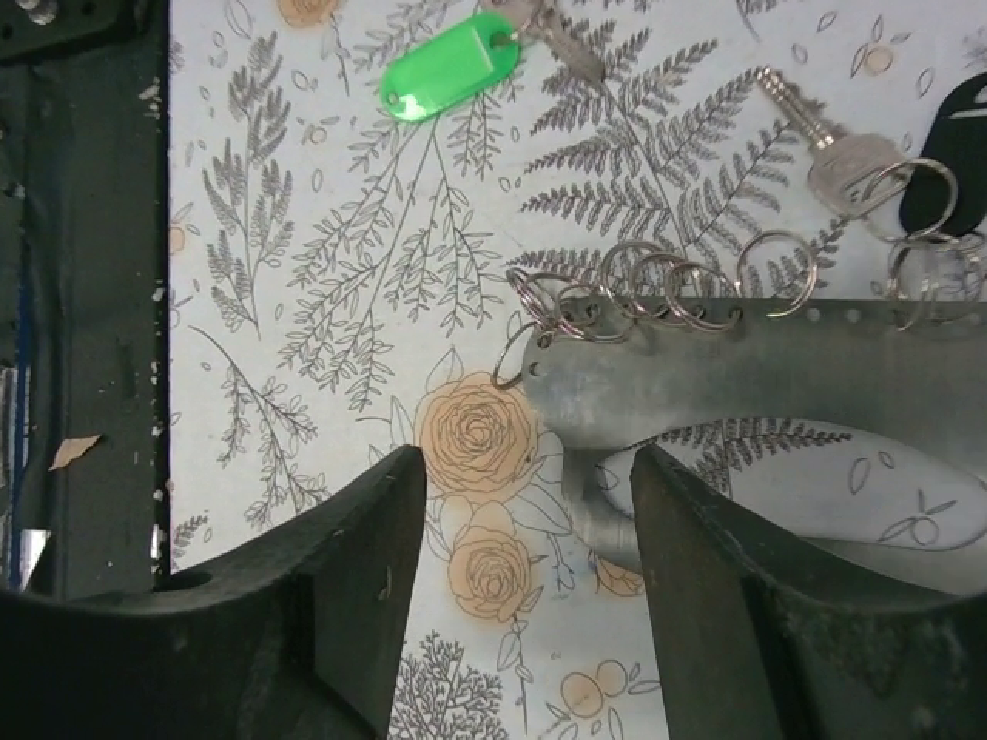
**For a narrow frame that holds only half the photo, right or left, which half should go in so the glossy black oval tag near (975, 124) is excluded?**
left

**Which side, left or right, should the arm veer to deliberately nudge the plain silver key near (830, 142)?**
right

